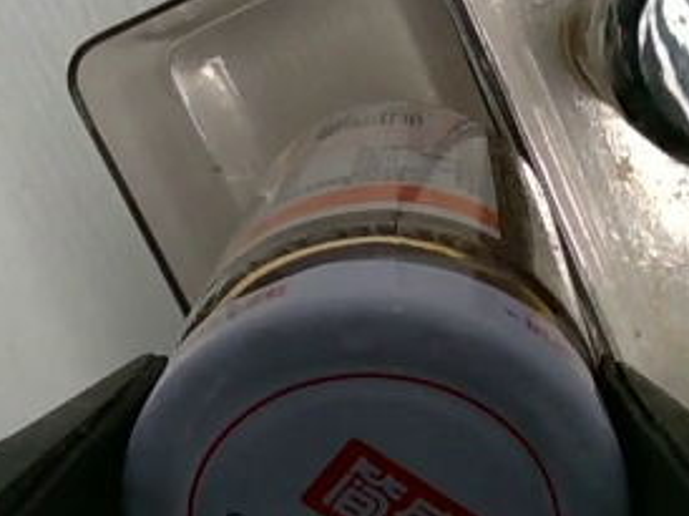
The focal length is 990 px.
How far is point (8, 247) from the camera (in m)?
0.273
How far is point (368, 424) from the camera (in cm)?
11.2
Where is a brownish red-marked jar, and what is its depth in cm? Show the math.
Location: (380, 497)
Opposite edges: (128, 493), (588, 354)
Span in pixels = √((588 - 128)² + (493 - 354)²) = 481 px
Actual span ≈ 5.7 cm
Depth = focal length × actual span / span in pixels = 990 × 5.7 / 481 = 11.7 cm
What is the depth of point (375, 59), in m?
0.255
